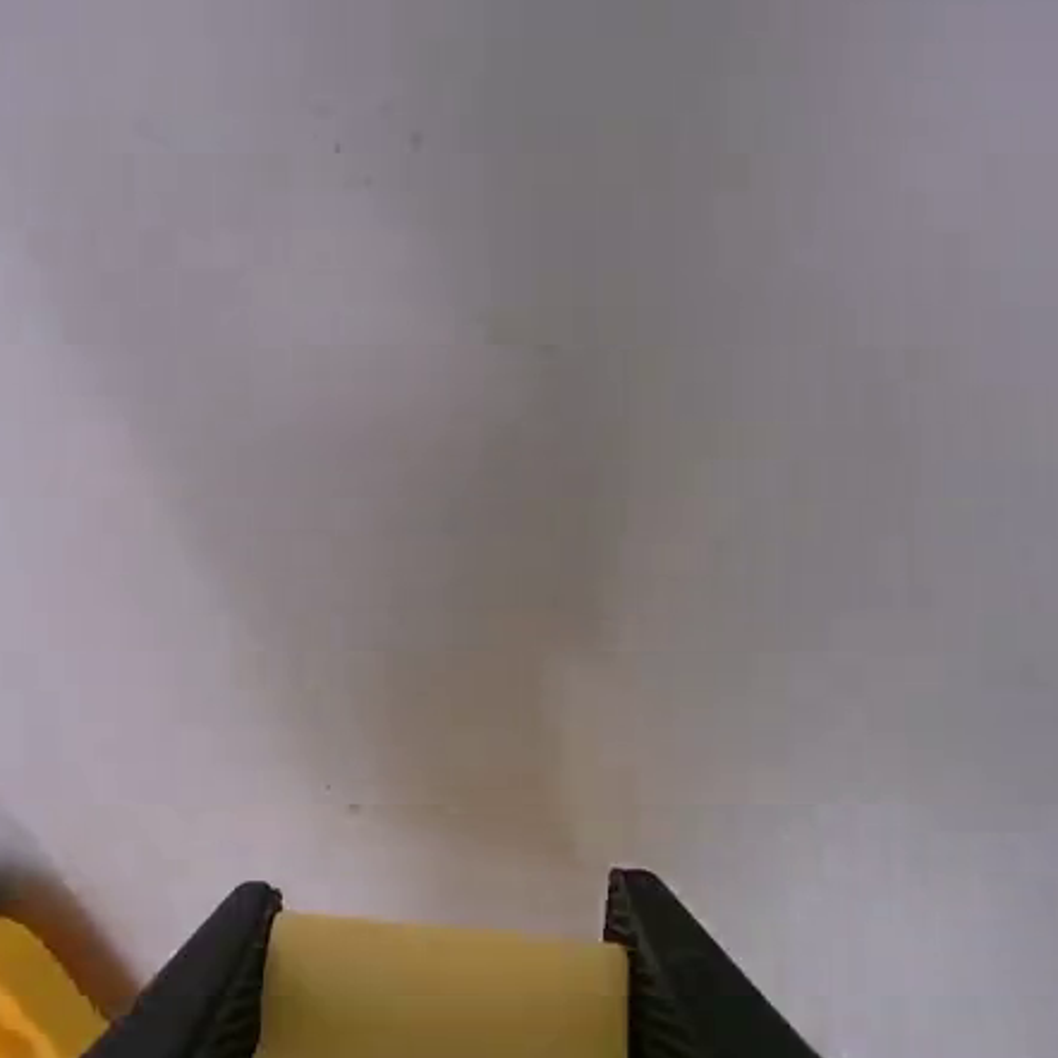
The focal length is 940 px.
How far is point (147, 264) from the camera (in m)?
0.097
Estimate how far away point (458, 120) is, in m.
0.084
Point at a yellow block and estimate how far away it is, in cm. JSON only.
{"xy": [441, 1042], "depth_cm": 8.0}
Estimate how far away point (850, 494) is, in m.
0.094
